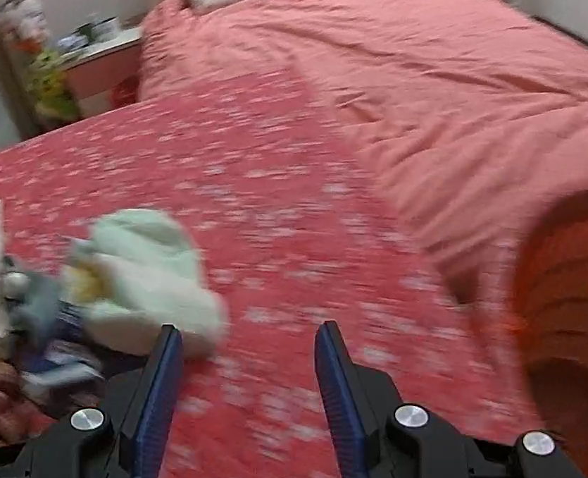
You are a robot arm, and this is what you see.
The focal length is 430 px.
- point [319, 28] vs point [169, 127] nearer camera: point [169, 127]
- point [267, 40] depth: 1.33 m
- sensor-to-point [217, 303] distance: 0.23 m
